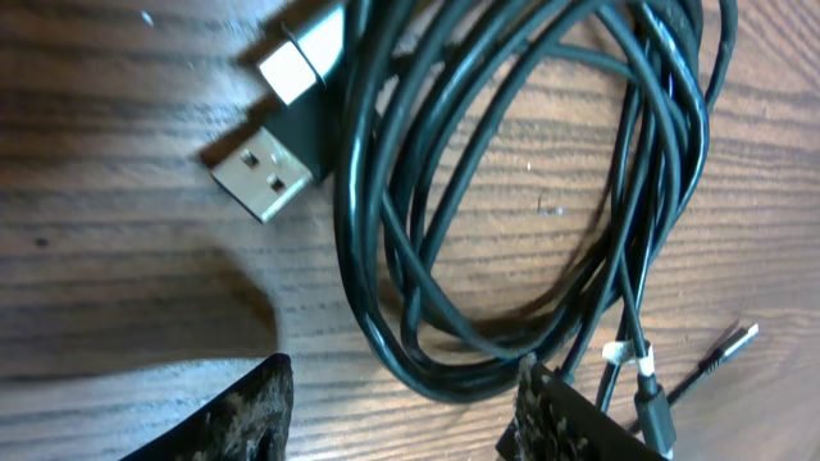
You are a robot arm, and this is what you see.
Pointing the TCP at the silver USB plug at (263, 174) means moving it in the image up.
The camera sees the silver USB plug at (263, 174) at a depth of 7.4 centimetres.
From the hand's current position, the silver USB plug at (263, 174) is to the left.
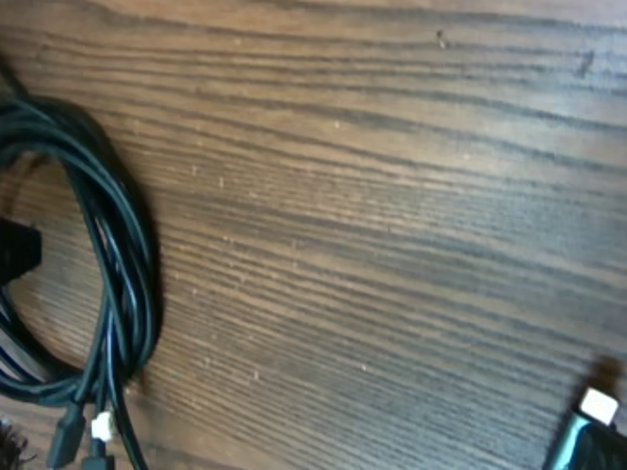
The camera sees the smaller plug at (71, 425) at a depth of 23.3 centimetres.
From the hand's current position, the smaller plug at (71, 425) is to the left.
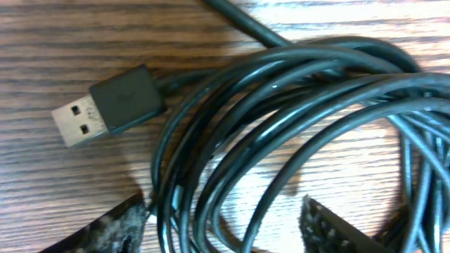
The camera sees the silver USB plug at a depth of 7.3 centimetres.
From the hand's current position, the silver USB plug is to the left.
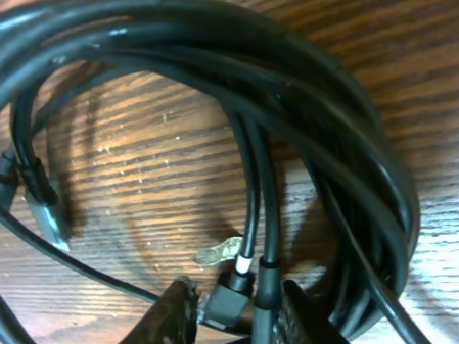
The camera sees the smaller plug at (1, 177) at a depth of 11.8 centimetres.
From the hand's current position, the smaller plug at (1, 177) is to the left.
